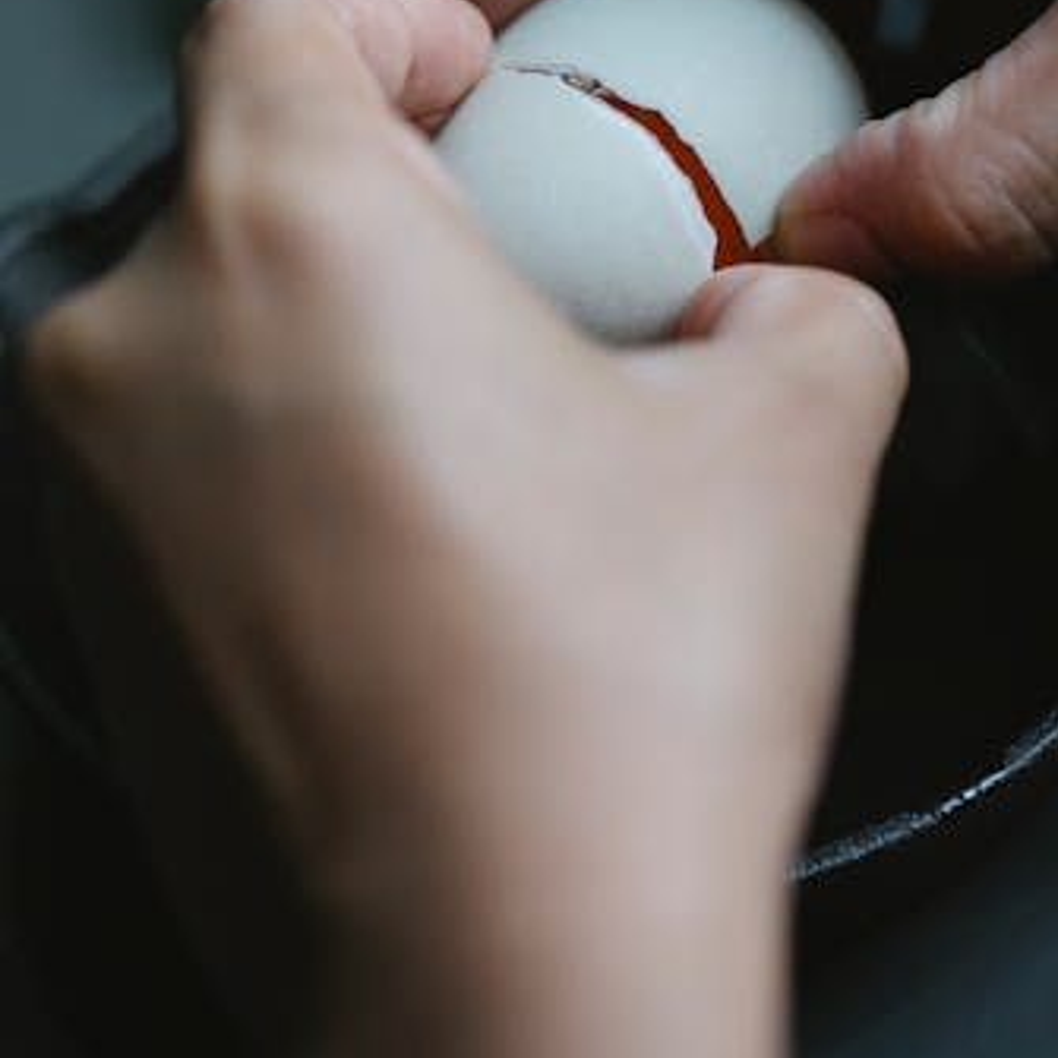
Operator: Distance of the white egg seen at <633, 168> from the lens?
(1) 76 centimeters (2) 41 centimeters (3) 259 centimeters (4) 140 centimeters
Robot: (2)
